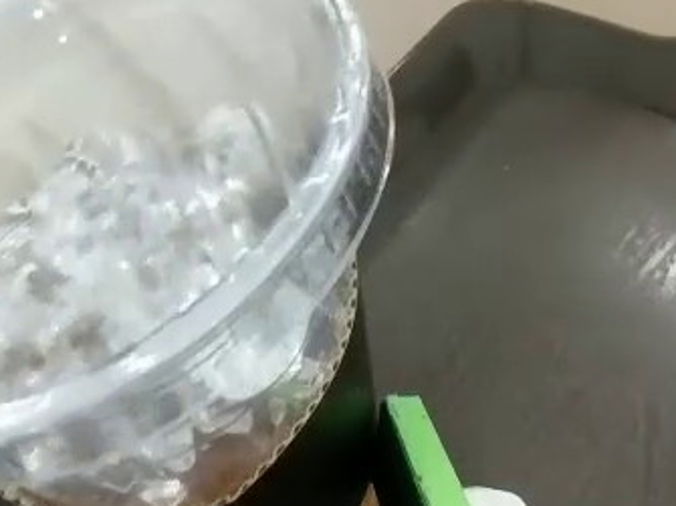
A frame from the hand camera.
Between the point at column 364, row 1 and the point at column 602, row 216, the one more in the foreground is the point at column 602, row 216.
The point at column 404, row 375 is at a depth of 22.2 cm.
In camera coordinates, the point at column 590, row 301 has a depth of 22.7 cm.
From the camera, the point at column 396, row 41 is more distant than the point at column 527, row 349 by 11.0 cm.
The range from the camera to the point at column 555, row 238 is 24.4 cm.
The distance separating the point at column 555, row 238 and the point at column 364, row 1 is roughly 17.7 cm.
